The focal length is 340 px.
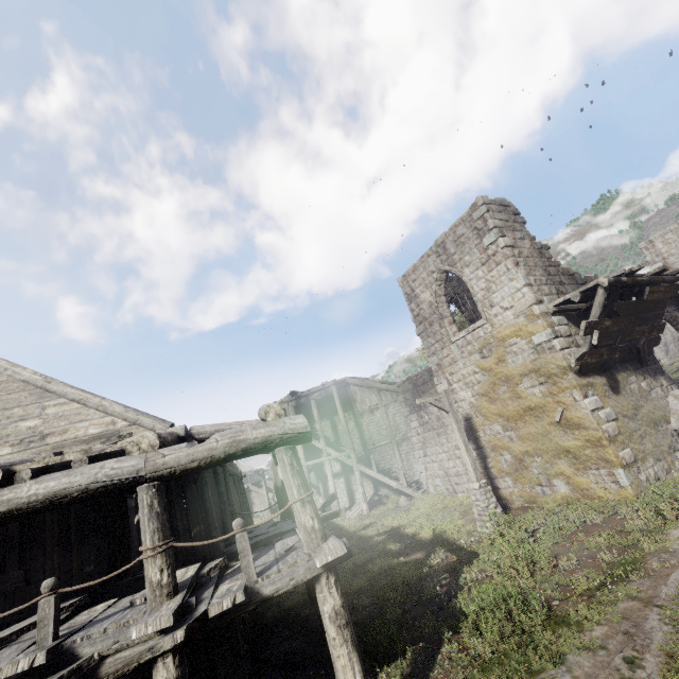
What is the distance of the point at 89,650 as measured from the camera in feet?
15.1

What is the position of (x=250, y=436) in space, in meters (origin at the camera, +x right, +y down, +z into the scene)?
(-1.67, 1.83, 6.40)

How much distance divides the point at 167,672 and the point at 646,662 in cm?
655

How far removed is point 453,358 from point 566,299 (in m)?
5.04

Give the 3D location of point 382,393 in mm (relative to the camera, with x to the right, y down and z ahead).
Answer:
(3496, 4360, 27625)

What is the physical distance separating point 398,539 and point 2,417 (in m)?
14.6

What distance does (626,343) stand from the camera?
12039mm

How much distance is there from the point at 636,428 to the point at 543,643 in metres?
8.68

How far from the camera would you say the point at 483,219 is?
1325 cm

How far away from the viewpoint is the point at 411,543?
47.3ft

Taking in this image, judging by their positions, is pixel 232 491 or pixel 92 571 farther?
pixel 232 491

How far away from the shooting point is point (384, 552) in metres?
14.4

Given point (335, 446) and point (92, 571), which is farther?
point (335, 446)

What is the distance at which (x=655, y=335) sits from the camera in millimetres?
13188

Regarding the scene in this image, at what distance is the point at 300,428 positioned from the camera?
6.68 m

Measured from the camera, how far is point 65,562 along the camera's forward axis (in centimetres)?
681

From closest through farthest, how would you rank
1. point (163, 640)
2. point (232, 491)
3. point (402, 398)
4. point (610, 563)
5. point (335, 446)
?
1. point (163, 640)
2. point (610, 563)
3. point (232, 491)
4. point (402, 398)
5. point (335, 446)

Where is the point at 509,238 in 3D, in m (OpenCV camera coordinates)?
(6.43, -3.83, 12.82)

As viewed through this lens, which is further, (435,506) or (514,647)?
(435,506)

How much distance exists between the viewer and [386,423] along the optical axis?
26.7 m

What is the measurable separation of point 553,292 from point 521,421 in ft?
16.2

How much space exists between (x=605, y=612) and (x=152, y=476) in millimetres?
7950

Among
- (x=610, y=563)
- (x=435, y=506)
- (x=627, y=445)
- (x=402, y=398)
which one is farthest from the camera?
(x=402, y=398)
